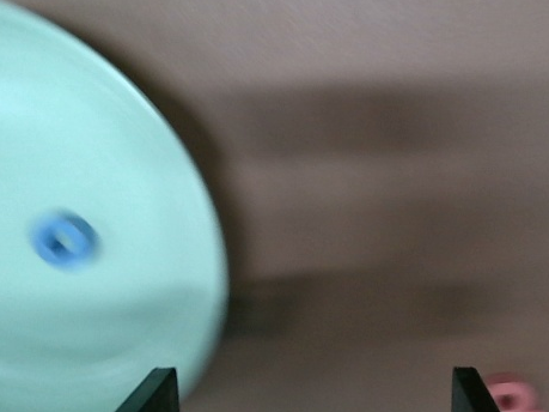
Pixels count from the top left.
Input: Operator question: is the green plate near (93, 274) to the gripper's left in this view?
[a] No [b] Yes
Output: b
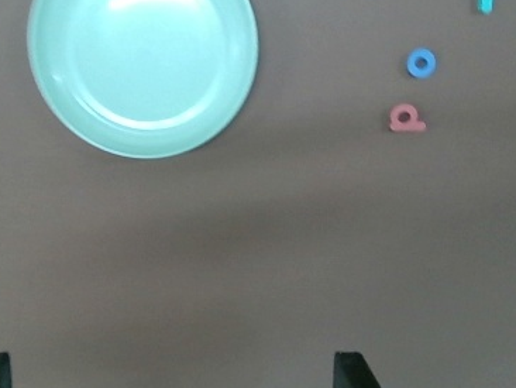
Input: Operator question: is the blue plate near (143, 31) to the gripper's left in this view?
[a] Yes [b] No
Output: a
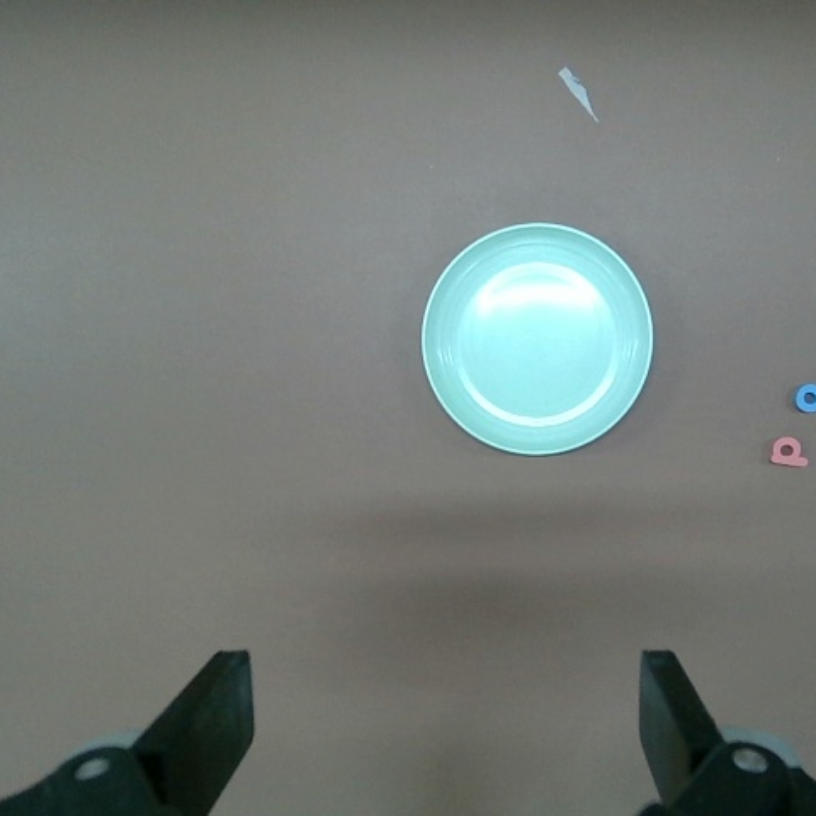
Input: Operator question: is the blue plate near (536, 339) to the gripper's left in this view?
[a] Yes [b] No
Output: b
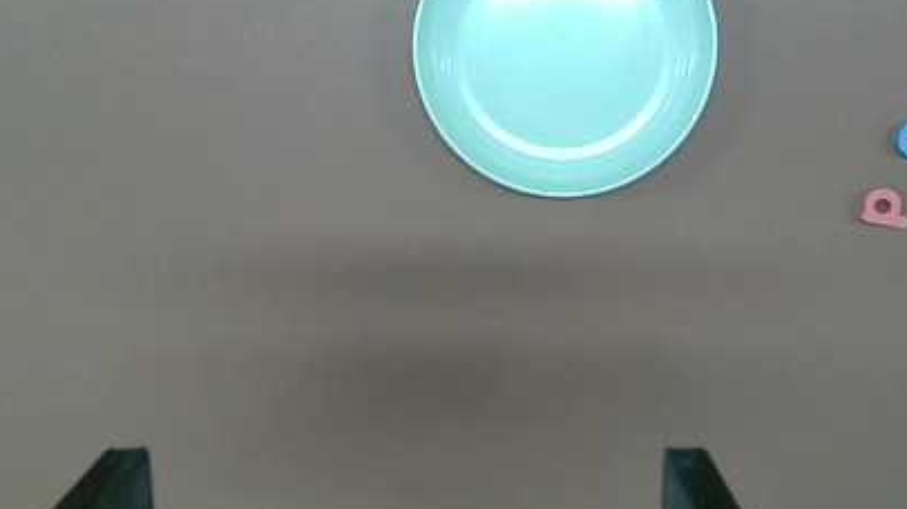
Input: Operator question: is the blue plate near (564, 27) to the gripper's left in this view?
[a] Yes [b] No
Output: b
